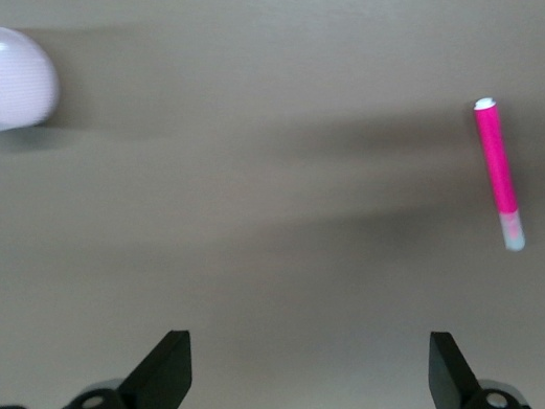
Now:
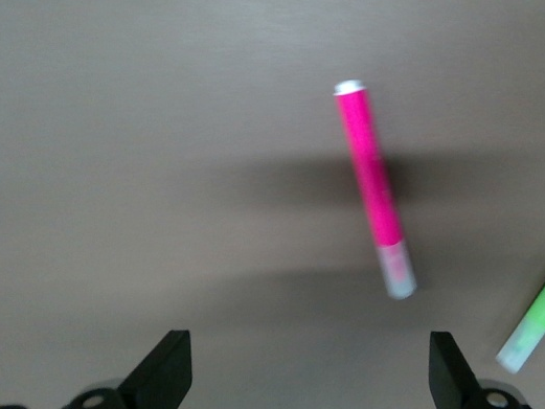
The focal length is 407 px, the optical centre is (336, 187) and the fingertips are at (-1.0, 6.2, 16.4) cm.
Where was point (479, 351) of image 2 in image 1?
out of view
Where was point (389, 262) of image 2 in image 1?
[508, 225]
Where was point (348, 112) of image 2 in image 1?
[484, 124]
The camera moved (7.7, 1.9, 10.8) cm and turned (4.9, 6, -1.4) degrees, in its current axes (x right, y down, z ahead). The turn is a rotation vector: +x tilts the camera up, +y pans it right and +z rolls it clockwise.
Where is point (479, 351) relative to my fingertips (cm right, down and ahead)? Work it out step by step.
In image 1: out of view, so can't triangulate
Depth ~ 27.0 cm
Right of the camera ~ 9.6 cm
Down from the camera ~ 11.0 cm
From the fingertips = (right, down, depth) - fingertips = (9.6, 11.0, 27.0) - (-1.0, 6.2, 16.4) = (10.6, 4.8, 10.6) cm
If I closed now, would that point be between the fingertips? no
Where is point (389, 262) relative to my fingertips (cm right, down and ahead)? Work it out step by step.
In image 1: (508, 225)
Lens distortion: small
Corrected for the turn = (508, 225) rotated by (-4.9, -6, 1.4) degrees = (460, 262)
Parallax in x = 460 - 389 = 71 px
Pixels from centre = 460 - 336 = 124 px
Depth = (focal length * move right - pixels from centre * move ahead) / parallax = (407 * 7.7 - 124 * 10.8) / 71 = (3133.9 - 1339.2) / 71 = 1794.7 / 71 = 25.3 cm
Right of the camera = (x - centre x) * depth / focal length = (389 - 336) * 25.3 / 407 = 3.3 cm
Down from the camera = (y - centre y) * depth / focal length = (262 - 187) * 25.3 / 407 = 4.7 cm
From the fingertips = (right, down, depth) - fingertips = (3.3, 4.7, 25.3) - (-1.0, 6.2, 16.4) = (4.3, -1.5, 8.9) cm
If I closed now, would that point be between the fingertips? no
